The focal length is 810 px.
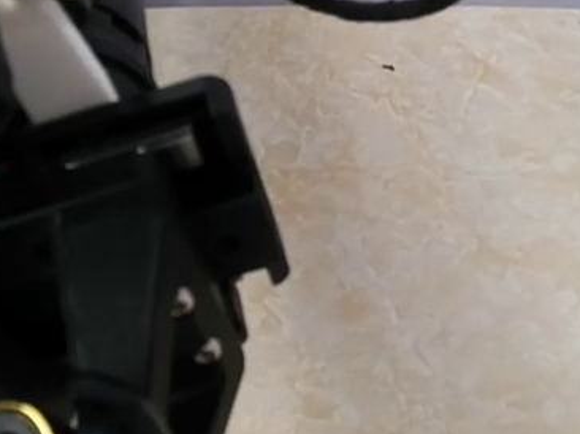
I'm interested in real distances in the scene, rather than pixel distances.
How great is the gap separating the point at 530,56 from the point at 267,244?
53.6 centimetres

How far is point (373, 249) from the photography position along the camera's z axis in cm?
51.8

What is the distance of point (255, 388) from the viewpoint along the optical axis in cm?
45.0

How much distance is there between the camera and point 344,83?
0.628 m

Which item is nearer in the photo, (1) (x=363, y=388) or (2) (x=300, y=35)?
(1) (x=363, y=388)

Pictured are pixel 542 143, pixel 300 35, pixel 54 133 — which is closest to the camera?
pixel 54 133

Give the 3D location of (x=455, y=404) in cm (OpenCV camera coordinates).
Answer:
(9.3, 10.6, 44.5)

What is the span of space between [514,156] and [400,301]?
0.163 metres

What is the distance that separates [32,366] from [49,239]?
0.034 m

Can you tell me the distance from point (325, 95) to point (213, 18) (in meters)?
0.137

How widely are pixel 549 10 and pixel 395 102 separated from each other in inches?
8.26

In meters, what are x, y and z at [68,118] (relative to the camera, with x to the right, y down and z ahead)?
(-0.046, -0.021, 0.165)

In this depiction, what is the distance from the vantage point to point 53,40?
150 millimetres

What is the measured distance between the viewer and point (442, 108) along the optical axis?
0.611 meters

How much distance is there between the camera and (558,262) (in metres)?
0.515

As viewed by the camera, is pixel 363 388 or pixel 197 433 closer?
pixel 197 433

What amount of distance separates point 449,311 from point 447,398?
0.060 metres

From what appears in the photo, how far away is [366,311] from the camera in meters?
0.486

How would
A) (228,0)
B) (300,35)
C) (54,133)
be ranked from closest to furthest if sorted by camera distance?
(54,133) < (300,35) < (228,0)

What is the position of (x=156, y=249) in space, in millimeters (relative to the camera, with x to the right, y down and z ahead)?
(-24, 6, 143)

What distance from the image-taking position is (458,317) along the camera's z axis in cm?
48.5

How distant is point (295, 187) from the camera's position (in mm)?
552

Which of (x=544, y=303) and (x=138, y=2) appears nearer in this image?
(x=138, y=2)
